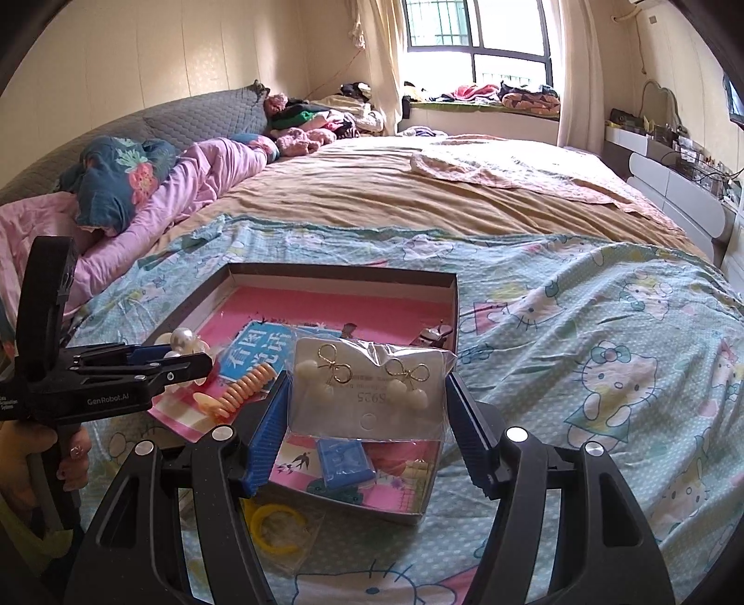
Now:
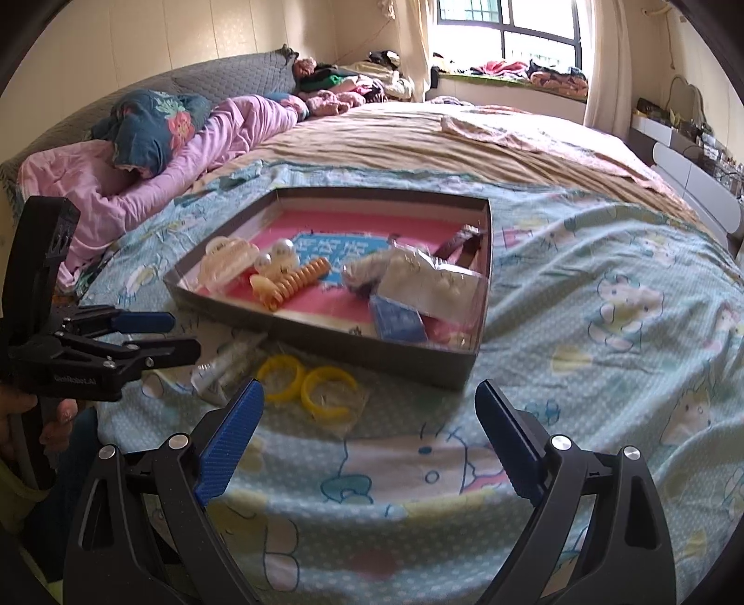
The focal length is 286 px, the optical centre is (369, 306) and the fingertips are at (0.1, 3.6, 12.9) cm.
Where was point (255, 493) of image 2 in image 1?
out of view
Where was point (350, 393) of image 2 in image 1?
[300, 527]
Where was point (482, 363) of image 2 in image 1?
[440, 492]
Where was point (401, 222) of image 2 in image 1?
[360, 303]
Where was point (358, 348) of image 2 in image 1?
[299, 494]
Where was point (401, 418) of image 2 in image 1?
[351, 555]
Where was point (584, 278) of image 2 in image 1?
[567, 365]
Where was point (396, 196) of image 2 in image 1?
[354, 274]
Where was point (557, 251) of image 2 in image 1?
[537, 330]
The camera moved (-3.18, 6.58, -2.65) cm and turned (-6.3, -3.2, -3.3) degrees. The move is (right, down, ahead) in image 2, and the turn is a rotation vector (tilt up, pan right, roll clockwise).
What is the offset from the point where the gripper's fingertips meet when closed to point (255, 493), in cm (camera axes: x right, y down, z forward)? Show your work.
Same point in image 1: out of view, so can't triangulate
Depth by eye ≈ 11.5 cm
Right of the camera ≈ -5.8 cm
Down from the camera ≈ 9.6 cm
Offset = (right, down, depth) - fingertips = (-5.8, 9.6, 11.5) - (0.1, 3.6, 12.9) = (-5.9, 6.0, -1.4) cm
Between the fingers? no
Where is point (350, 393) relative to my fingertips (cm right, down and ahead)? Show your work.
Same point in image 1: (300, 527)
Lens distortion: too large to triangulate
Depth by eye ≈ 18.2 cm
Right of the camera ≈ -1.2 cm
Down from the camera ≈ 5.7 cm
Offset = (right, down, depth) - fingertips = (-1.2, 5.7, 18.2) - (0.1, 3.6, 12.9) = (-1.3, 2.1, 5.3) cm
Between the fingers? no
